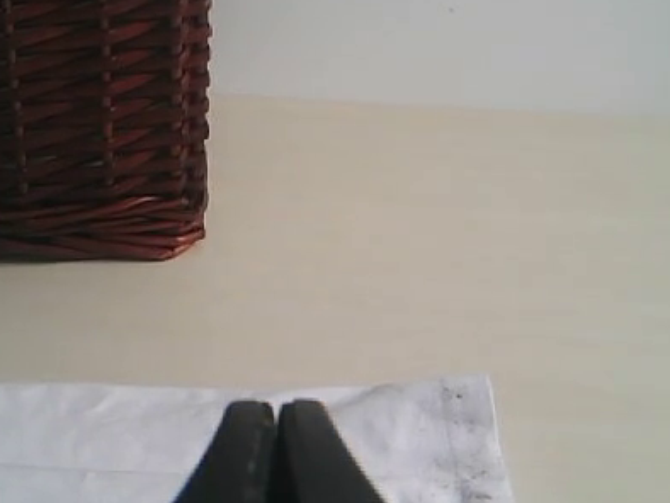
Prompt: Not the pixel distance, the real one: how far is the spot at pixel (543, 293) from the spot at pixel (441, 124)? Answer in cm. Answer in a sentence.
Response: The real-world distance between the spot at pixel (543, 293) and the spot at pixel (441, 124) is approximately 21.5 cm.

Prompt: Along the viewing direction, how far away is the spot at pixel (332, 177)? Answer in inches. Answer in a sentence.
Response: Looking through the camera, the spot at pixel (332, 177) is about 22.5 in away.

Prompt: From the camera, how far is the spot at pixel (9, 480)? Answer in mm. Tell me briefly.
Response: The depth of the spot at pixel (9, 480) is 336 mm.

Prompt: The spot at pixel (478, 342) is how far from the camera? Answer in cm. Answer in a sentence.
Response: Along the camera's viewing axis, the spot at pixel (478, 342) is 43.7 cm out.

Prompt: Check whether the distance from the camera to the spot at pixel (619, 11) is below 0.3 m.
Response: no

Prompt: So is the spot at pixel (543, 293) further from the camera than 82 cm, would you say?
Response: no

